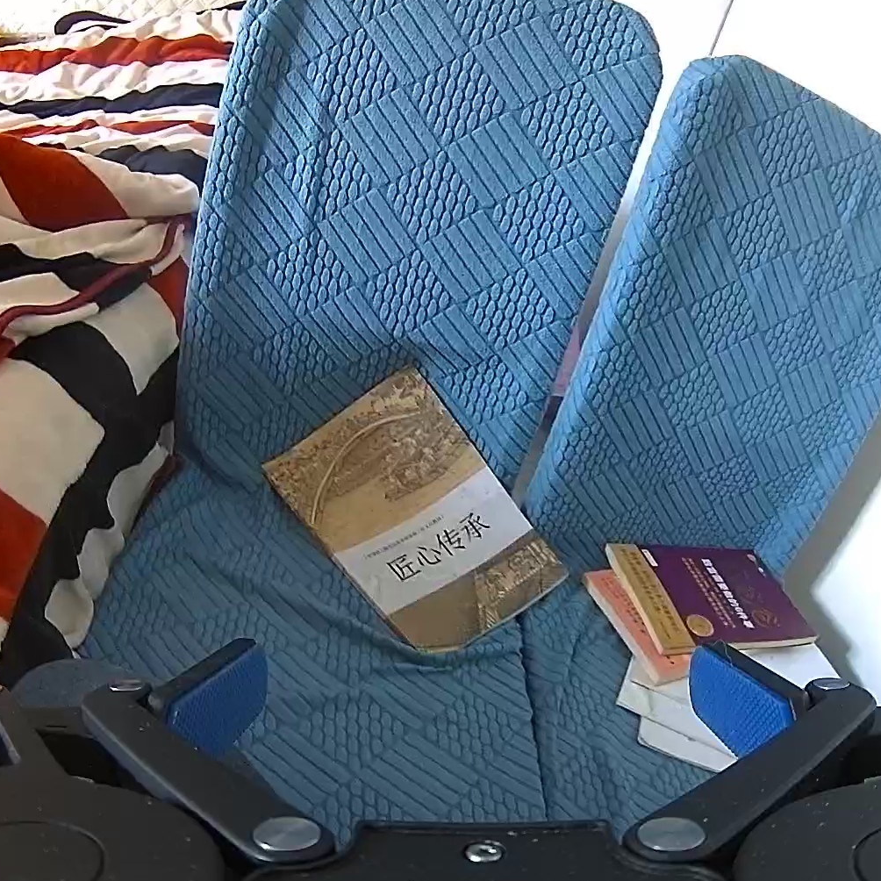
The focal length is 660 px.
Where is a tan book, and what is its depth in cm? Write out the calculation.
Location: (390, 484)
Edges: (336, 416), (493, 627)
Apparent size = sqrt((493 - 336)^2 + (627 - 416)^2) = 263 px
Actual size ≈ 26.6 cm
Depth = focal length * actual size / apparent size = 660 * 26.6 / 263 = 66.8 cm
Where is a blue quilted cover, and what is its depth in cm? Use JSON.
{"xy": [429, 132], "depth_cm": 51.1}
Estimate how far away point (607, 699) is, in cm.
57.3
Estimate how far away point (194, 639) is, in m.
0.489
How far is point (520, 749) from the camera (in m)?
0.511
